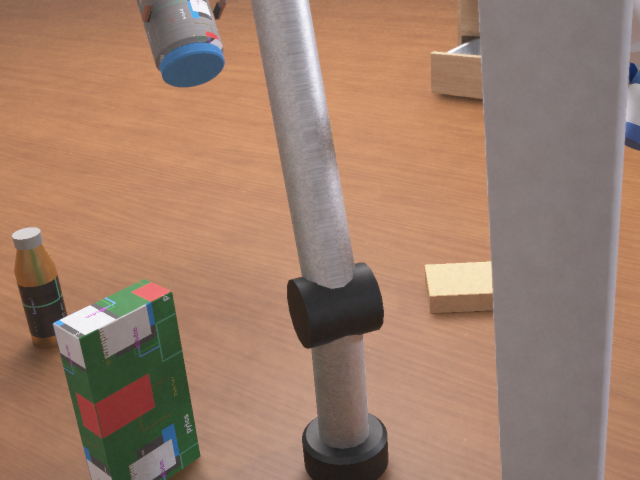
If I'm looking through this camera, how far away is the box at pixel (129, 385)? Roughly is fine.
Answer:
694 mm
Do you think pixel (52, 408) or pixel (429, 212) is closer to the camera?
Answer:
pixel (52, 408)
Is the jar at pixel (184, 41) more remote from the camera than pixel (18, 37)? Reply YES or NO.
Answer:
NO
